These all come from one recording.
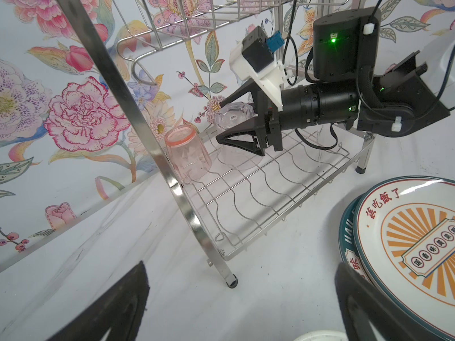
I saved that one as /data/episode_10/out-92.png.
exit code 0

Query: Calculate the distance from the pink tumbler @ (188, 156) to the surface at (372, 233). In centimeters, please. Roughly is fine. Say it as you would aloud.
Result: Thirty-one centimetres.
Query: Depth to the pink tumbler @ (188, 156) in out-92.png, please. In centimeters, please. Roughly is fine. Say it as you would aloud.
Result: Thirty-five centimetres.
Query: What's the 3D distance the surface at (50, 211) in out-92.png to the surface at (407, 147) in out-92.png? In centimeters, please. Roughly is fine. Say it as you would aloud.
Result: Seventy-seven centimetres.
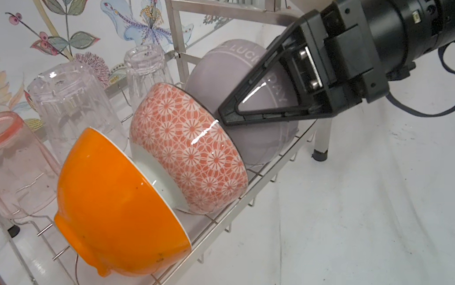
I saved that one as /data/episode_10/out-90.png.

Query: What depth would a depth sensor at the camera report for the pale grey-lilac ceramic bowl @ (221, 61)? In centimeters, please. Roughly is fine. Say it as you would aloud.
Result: Twenty-six centimetres.
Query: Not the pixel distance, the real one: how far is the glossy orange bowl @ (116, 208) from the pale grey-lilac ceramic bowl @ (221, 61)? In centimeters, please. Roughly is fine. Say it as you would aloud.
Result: Fourteen centimetres.
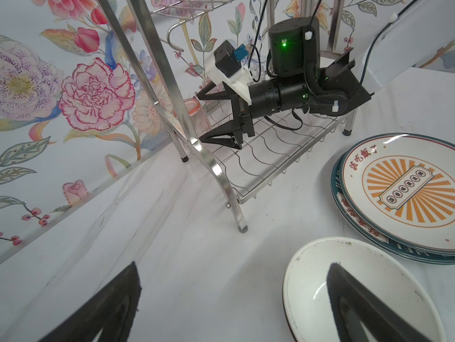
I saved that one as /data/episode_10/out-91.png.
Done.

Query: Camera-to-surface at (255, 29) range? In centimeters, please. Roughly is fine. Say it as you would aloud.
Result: Sixty-three centimetres.
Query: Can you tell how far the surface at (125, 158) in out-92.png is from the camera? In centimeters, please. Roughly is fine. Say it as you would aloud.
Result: Forty-nine centimetres.
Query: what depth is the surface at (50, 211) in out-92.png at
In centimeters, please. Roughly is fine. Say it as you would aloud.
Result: Forty-five centimetres.
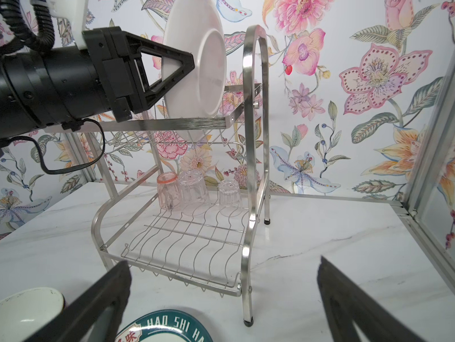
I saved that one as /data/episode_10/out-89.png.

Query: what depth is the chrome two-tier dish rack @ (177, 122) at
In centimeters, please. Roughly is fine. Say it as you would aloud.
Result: Twenty-one centimetres.
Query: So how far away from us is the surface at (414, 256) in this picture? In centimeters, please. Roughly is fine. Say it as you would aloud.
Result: Forty-one centimetres.
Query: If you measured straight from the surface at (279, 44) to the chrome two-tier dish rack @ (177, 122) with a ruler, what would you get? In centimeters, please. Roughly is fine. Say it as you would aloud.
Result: Forty-two centimetres.
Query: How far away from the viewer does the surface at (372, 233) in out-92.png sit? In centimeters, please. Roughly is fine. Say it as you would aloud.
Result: Twenty-six centimetres.
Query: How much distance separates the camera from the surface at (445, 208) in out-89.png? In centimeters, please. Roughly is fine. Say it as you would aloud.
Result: Forty-seven centimetres.
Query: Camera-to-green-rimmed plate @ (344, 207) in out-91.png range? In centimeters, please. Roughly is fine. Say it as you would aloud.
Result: Twenty-nine centimetres.
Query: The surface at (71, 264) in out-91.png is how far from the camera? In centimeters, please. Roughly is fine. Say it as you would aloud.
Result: Thirty-seven centimetres.
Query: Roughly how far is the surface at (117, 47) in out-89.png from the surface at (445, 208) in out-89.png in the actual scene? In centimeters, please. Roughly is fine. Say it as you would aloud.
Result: Seventy centimetres.
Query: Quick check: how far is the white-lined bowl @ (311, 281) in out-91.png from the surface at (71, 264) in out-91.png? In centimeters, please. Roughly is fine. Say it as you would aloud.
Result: Forty-one centimetres.
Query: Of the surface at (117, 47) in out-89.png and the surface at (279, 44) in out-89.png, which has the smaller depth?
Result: The surface at (117, 47) in out-89.png.
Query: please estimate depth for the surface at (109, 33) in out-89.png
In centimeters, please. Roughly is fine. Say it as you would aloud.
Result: Fourteen centimetres.
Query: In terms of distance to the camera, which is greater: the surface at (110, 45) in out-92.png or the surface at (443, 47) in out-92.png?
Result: The surface at (110, 45) in out-92.png.
